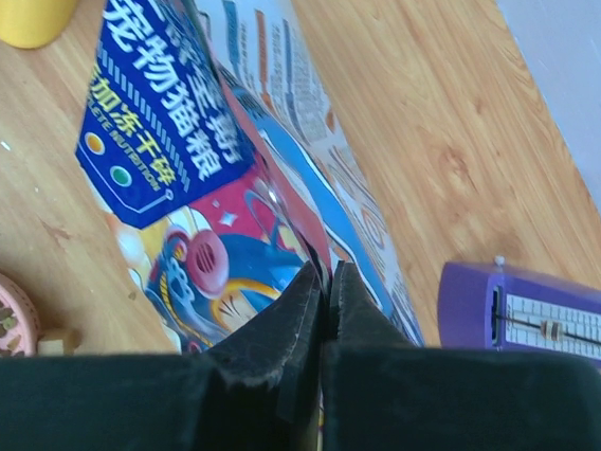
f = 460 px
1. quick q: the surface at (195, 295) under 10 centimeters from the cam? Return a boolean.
False
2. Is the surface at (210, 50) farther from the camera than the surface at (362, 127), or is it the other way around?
The surface at (362, 127)
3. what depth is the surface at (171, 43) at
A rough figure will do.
Approx. 19 centimeters
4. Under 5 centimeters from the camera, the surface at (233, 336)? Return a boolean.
False
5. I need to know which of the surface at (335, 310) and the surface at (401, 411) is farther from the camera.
The surface at (335, 310)
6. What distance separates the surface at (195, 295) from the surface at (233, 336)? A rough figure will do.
Approx. 14 centimeters
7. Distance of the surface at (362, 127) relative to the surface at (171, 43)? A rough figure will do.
Approx. 28 centimeters
